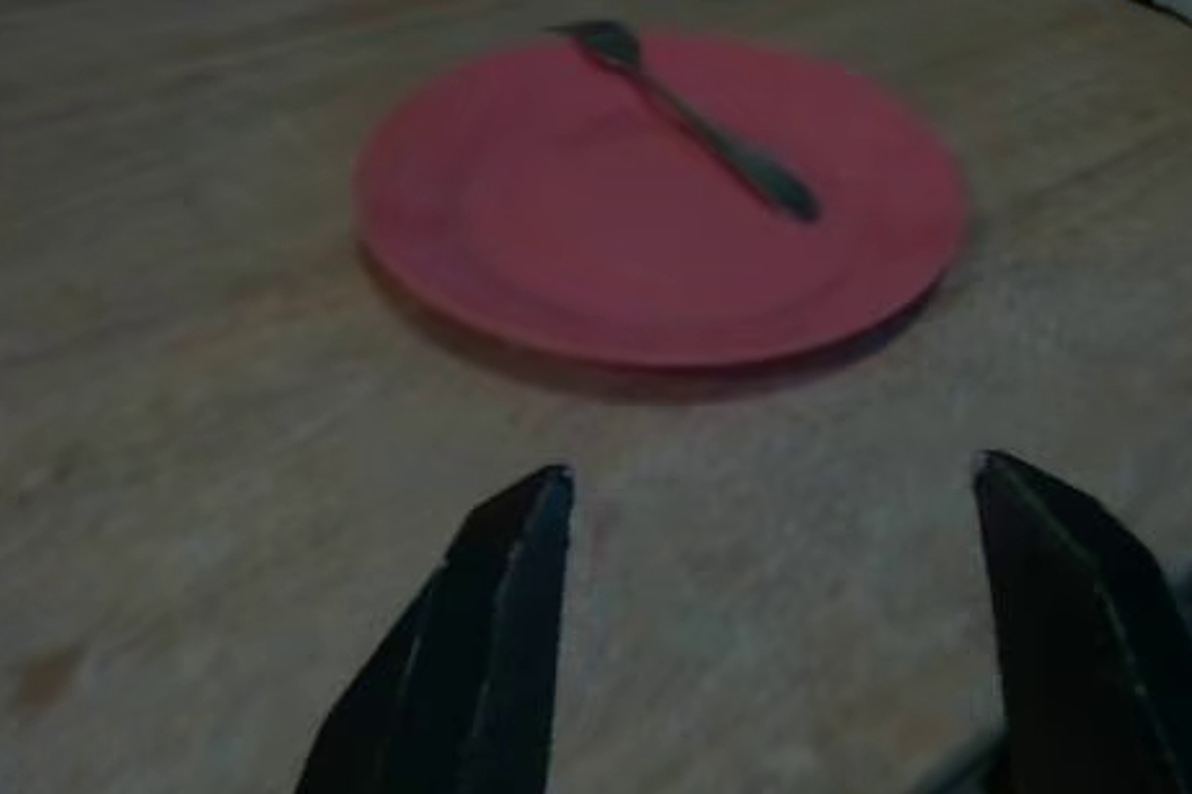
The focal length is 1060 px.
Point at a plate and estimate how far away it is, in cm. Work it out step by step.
Location: (658, 200)
Edge pixels: (355, 203), (965, 203)
Size in the image = 965 - 355 = 610 px
Physical size ≈ 20.0 cm
Distance = focal length * physical size / size in the image = 1060 * 20.0 / 610 = 34.8 cm
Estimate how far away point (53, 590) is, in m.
0.23
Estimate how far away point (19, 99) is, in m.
0.40
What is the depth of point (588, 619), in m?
0.23
